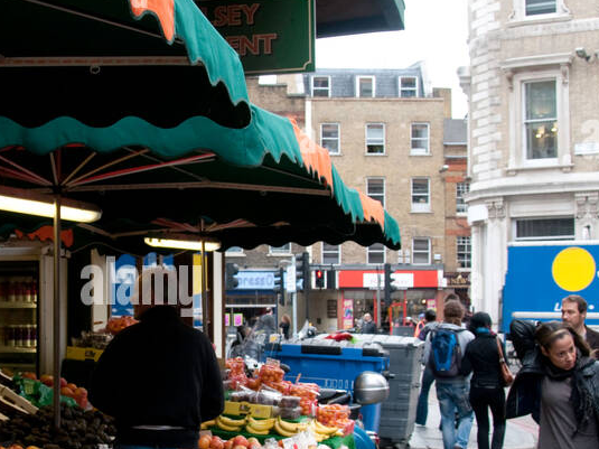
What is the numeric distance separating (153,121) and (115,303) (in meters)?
11.5

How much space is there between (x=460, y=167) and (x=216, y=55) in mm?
48463

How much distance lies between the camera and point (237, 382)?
10.3 meters

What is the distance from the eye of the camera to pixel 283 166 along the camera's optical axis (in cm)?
653

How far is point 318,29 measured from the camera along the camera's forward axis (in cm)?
1428

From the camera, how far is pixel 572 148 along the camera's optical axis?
30726 millimetres

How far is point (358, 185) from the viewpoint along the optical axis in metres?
47.8

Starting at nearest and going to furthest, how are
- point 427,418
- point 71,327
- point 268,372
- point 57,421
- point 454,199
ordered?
point 57,421, point 268,372, point 71,327, point 427,418, point 454,199

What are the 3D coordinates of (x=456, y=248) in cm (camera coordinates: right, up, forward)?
(770, -131, 4901)

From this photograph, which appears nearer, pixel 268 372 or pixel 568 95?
pixel 268 372

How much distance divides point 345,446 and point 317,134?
134ft

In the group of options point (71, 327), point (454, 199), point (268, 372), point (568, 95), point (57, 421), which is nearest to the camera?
point (57, 421)

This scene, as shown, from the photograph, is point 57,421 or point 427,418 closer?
point 57,421

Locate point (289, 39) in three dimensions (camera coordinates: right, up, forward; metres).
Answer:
(-0.12, 1.61, 8.58)

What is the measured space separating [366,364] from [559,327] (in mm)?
6265

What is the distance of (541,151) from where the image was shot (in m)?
31.3

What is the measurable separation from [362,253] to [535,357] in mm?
41167

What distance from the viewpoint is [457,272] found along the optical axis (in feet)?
156

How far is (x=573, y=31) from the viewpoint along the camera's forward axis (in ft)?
102

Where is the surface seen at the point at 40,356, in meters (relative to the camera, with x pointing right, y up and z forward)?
(-3.24, -1.65, 11.34)

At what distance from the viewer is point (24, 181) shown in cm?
659

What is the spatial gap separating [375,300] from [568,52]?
18.3 metres

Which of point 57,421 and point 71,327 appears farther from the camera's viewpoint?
point 71,327
